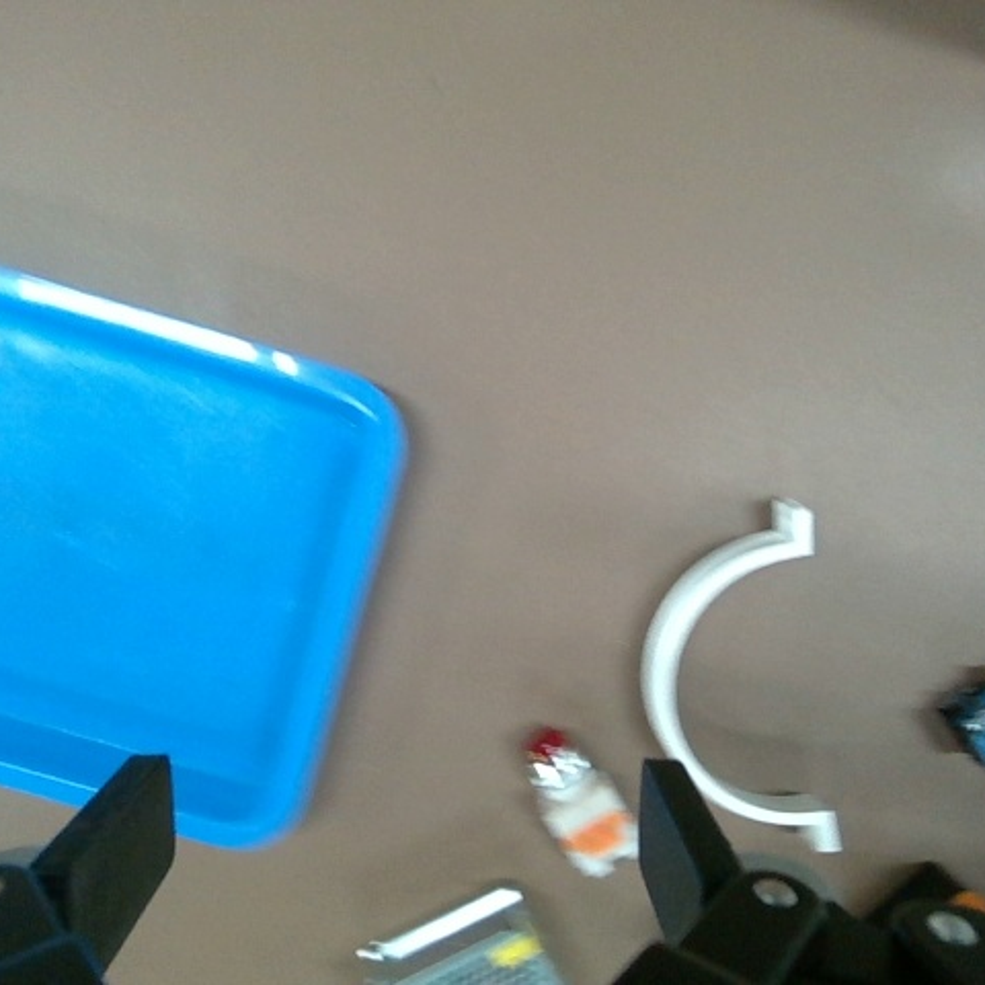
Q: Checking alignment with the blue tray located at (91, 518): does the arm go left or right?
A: Left.
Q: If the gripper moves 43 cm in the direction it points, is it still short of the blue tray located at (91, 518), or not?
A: No.
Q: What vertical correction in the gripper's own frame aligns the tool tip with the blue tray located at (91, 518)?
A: Up 2.9 cm.
